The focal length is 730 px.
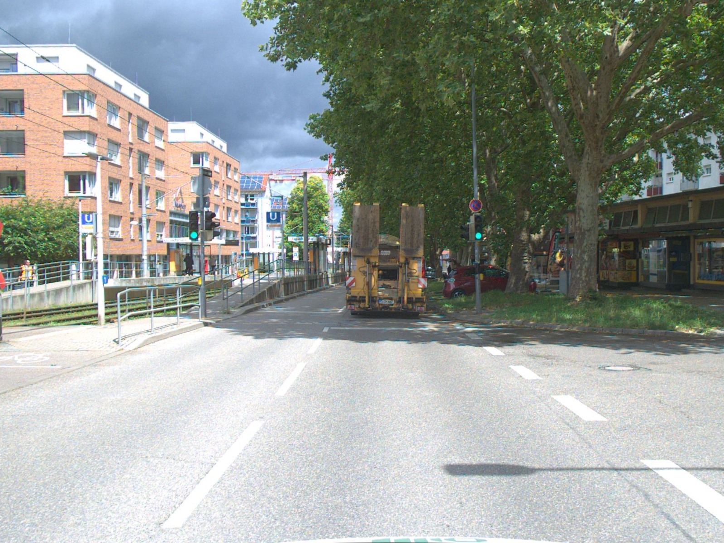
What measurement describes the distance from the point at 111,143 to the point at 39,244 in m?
16.9

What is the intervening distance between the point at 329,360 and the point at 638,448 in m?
6.82

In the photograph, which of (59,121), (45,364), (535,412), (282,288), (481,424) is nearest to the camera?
(481,424)

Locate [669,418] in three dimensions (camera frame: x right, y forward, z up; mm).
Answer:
(3155, 7371, -1435)

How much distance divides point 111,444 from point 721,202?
28.2m

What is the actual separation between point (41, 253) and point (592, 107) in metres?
33.2

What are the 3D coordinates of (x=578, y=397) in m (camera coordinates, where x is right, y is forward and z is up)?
(2.58, 8.61, -1.43)

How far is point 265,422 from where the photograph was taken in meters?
7.29

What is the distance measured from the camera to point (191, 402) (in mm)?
8582

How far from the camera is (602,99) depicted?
20.8 meters

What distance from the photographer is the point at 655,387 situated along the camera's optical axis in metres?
9.32

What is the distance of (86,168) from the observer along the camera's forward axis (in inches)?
2102

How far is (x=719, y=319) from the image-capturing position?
57.4 feet

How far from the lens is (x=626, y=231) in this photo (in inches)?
1345

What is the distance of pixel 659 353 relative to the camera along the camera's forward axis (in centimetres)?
1297

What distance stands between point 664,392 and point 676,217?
84.4 feet

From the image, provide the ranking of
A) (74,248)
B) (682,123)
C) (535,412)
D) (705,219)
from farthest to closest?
1. (74,248)
2. (705,219)
3. (682,123)
4. (535,412)

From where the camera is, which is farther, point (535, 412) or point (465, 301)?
point (465, 301)

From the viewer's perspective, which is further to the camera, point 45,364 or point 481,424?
point 45,364

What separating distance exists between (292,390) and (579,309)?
12.6 meters

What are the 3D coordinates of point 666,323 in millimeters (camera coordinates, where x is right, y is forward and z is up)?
(7296, 17236, -1182)

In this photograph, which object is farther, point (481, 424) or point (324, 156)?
point (324, 156)

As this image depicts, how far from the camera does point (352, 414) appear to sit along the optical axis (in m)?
7.74
